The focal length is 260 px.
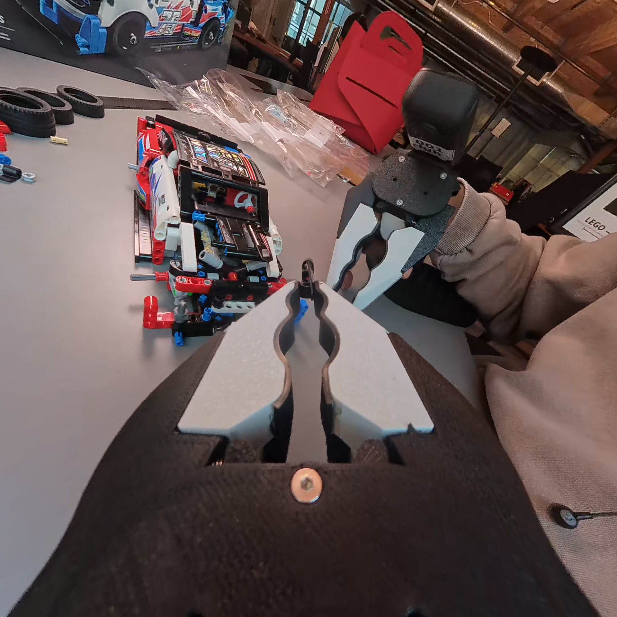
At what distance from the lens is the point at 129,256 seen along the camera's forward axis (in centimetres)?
20.2

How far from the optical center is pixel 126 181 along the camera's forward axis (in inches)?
10.31

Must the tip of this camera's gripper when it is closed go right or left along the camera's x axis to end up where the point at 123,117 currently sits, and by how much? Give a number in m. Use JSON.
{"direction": "left", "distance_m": 0.251}

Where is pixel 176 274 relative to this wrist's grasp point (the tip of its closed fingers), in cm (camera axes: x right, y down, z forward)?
(-9.3, -0.9, 2.9)

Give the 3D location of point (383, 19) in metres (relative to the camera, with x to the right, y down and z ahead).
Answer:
(0.212, -0.817, 0.730)

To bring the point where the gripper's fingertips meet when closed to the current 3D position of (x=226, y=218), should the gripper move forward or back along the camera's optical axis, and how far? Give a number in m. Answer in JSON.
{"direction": "forward", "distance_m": 0.051}

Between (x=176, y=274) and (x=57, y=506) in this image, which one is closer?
(x=57, y=506)

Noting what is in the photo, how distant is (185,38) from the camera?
462 millimetres

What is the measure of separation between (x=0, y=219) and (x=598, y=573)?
1.399 ft

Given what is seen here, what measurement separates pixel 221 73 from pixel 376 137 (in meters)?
0.56

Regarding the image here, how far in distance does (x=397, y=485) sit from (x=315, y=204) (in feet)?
1.49

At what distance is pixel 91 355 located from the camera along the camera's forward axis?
145 millimetres

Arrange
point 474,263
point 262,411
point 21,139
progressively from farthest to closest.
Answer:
point 474,263 > point 21,139 > point 262,411

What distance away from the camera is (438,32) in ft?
15.76

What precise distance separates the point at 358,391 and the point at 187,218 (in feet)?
0.62

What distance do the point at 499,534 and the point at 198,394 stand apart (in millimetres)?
71

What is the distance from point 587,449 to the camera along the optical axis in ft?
0.59

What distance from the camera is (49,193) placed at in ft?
0.68

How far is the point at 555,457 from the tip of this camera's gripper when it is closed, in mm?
222

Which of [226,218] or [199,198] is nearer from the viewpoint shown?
[226,218]

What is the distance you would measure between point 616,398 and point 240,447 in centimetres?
27.3

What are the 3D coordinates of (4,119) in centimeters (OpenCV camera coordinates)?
(-26.8, -16.7, 22.8)

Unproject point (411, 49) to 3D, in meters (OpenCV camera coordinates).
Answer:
(0.296, -0.743, 0.742)

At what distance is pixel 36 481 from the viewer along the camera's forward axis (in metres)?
0.11

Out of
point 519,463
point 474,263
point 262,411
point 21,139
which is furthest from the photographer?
point 474,263

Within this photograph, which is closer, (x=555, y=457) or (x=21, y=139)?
(x=555, y=457)

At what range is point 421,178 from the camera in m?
0.23
